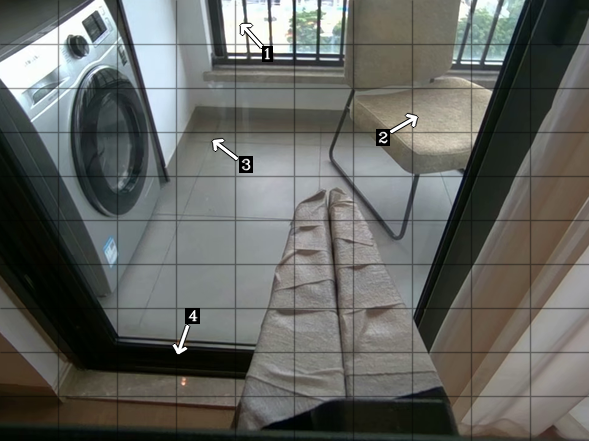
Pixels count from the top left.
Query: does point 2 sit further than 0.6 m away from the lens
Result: yes
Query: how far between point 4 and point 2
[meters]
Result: About 1.09 m apart.
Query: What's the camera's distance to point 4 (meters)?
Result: Somewhere near 1.07 m.
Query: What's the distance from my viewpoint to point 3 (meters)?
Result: That's 1.78 m.
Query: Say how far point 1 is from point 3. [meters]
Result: The distance is about 0.51 m.
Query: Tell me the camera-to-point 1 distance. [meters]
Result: It's 1.70 m away.
